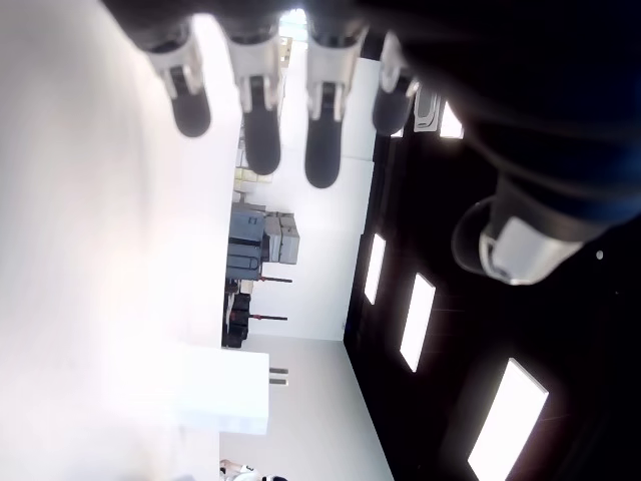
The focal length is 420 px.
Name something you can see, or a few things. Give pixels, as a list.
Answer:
- charger (228,392)

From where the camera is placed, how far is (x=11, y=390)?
0.05 meters

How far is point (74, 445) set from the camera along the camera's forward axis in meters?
0.08

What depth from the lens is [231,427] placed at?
0.598ft
